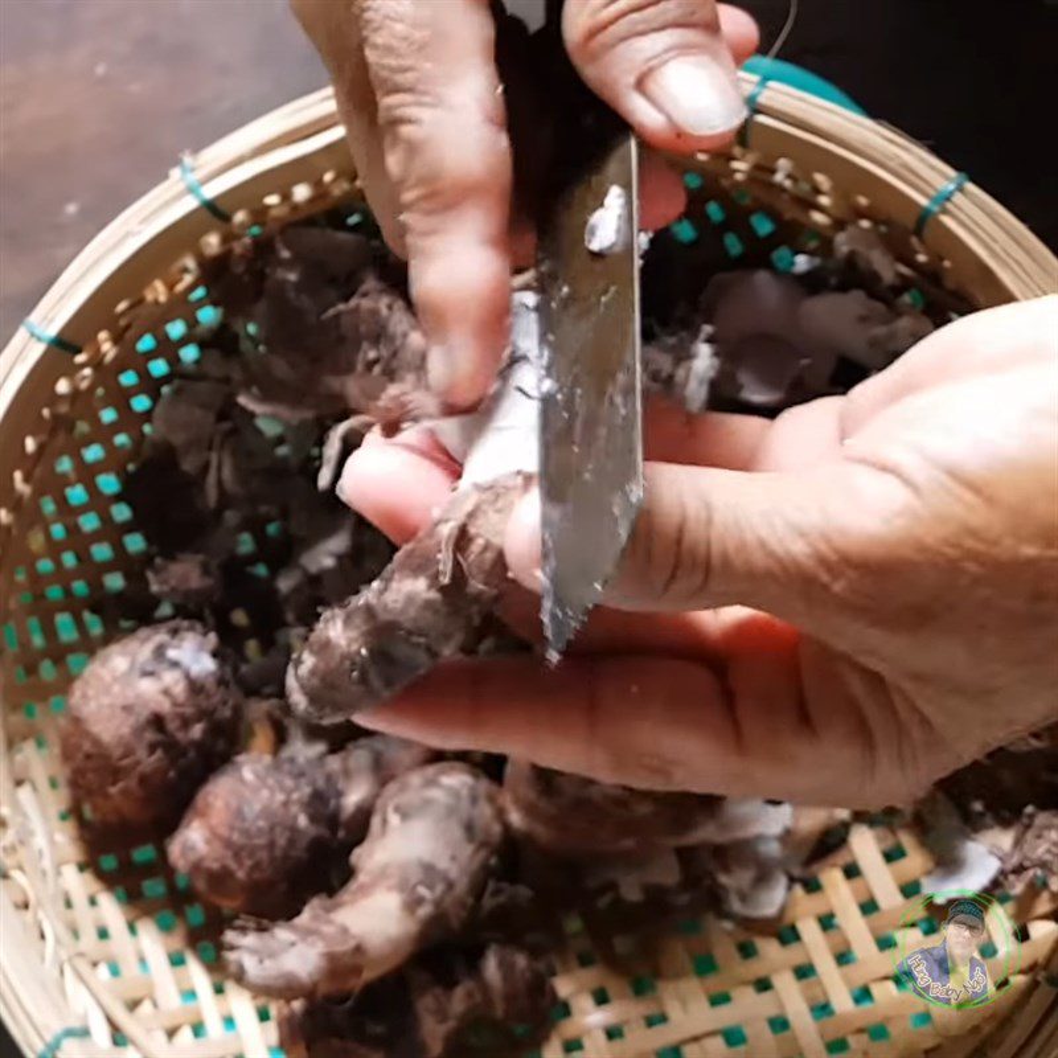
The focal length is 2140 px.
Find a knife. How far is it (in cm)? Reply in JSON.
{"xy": [583, 332], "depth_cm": 31.7}
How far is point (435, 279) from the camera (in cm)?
34.6
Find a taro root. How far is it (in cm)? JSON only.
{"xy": [438, 557], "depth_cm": 33.6}
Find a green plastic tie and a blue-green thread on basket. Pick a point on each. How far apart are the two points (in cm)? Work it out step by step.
Green plastic tie: at (940, 201), depth ≈ 41.6 cm
Blue-green thread on basket: at (201, 192), depth ≈ 43.0 cm
Gap in the image plane ≈ 14.6 cm
Depth gap = 43.0 − 41.6 = 1.4 cm
Total distance = √(gap in the image plane² + depth gap²) = √(14.6² + 1.4²) = 14.7 cm
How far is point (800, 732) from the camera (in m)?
0.374
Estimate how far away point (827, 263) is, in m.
0.441
